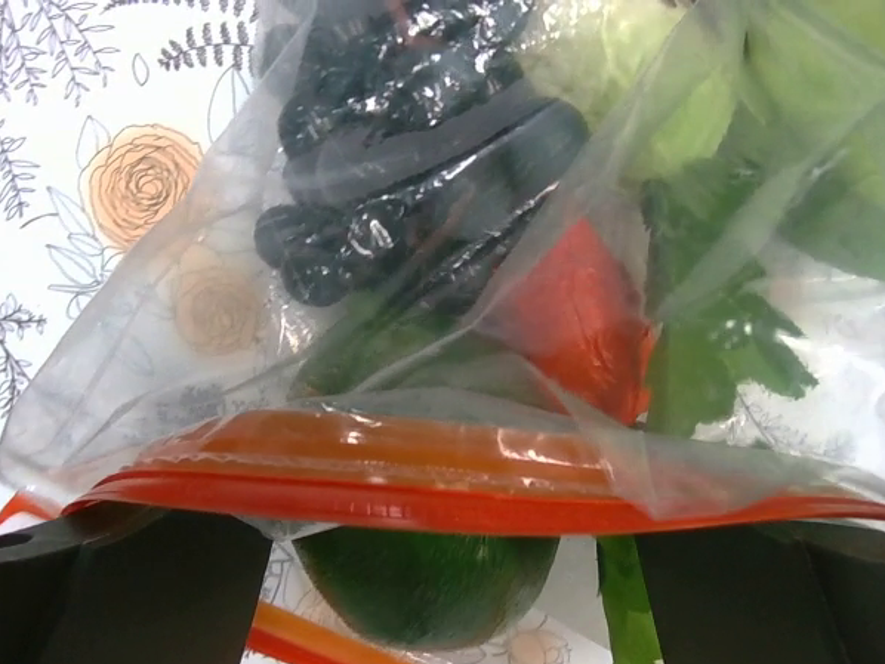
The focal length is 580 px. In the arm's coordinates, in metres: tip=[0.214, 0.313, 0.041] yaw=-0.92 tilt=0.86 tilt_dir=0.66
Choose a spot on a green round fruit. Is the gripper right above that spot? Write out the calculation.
Green round fruit: pixel (407, 590)
Spot straight below the gripper: (453, 436)
Error right in the image ≈ -0.009 m
Error up in the image ≈ -0.027 m
Image right, in the arm's axes = (cos(yaw), sin(yaw)) = (cos(-0.92), sin(-0.92)) = (0.606, -0.796)
Image up, in the arm's axes = (-sin(yaw), cos(yaw)) = (0.796, 0.606)
Move = error right · image right + error up · image up = -0.009 · (0.606, -0.796) + (-0.027) · (0.796, 0.606) = (-0.027, -0.009) m
Target = tip + move = (0.214, 0.313) + (-0.027, -0.009) = (0.187, 0.304) m
Length of the move = √((-0.027)² + (-0.009)²) = 0.028 m
Lined up (within 0.02 m)? 0.028 ≥ 0.02, so no
